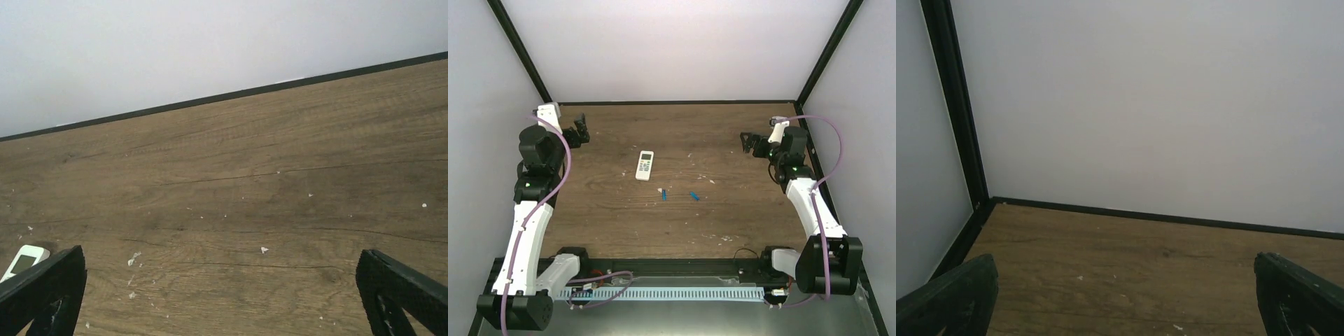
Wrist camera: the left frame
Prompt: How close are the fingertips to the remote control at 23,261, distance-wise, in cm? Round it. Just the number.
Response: 44

